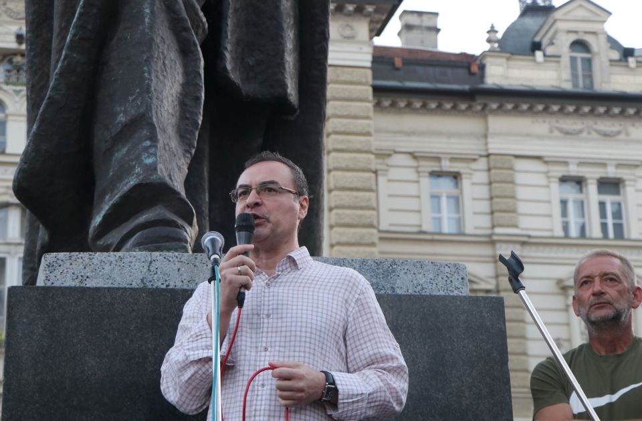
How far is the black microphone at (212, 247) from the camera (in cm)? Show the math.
Edges: (212, 231), (212, 264)
Actual size parallel to the image plane ≈ 7.3 cm
Apparent size = 264 - 231 = 33 px
Focal length ≈ 1170 px
Depth = focal length · actual size / apparent size = 1170 · 7.3 / 33 = 258.8 cm
